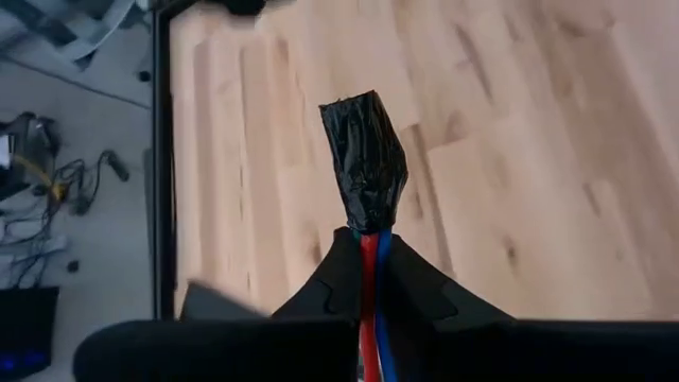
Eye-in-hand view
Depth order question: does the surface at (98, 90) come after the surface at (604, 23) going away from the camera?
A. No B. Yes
B
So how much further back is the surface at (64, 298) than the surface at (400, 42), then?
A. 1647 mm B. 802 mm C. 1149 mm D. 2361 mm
A
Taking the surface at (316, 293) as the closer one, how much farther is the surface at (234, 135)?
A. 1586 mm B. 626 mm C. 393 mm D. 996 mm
C
